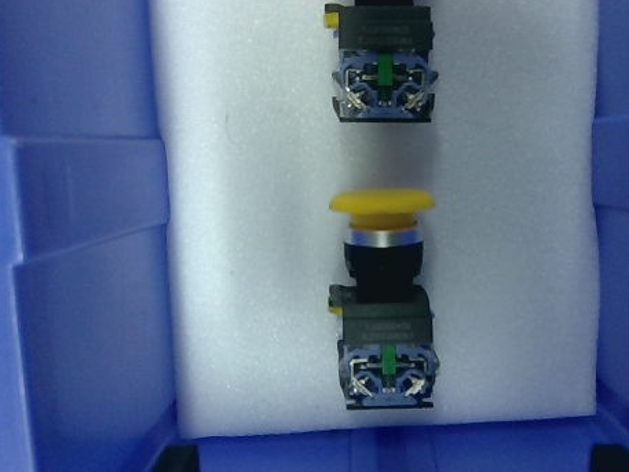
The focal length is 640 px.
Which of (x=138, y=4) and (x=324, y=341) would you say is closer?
(x=138, y=4)

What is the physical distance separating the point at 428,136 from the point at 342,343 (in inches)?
3.40

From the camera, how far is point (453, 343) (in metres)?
0.256

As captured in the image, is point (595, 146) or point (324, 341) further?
point (324, 341)

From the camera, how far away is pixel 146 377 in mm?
235

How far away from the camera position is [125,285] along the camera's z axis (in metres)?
0.219

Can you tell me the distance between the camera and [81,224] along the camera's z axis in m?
0.187

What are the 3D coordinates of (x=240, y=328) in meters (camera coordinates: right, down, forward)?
(-0.030, 0.037, 0.261)

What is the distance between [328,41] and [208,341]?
12.8 cm

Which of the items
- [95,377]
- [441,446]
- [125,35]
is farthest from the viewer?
[441,446]

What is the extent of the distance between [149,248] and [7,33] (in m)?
0.100

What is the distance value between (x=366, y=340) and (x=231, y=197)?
79mm

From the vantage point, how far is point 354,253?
0.751 ft

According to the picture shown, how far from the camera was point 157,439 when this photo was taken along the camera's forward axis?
0.244m

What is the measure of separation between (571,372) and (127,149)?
0.189 meters

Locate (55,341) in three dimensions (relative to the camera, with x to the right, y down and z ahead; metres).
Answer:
(-0.068, 0.028, 0.173)

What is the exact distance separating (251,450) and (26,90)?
0.163 metres

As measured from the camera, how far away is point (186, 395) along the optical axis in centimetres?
26.4

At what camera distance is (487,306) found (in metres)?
0.253

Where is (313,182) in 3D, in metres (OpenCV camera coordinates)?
(0.000, -0.021, 0.253)

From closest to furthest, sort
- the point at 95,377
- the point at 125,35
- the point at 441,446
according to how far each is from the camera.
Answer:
1. the point at 95,377
2. the point at 125,35
3. the point at 441,446

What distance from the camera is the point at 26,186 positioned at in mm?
159
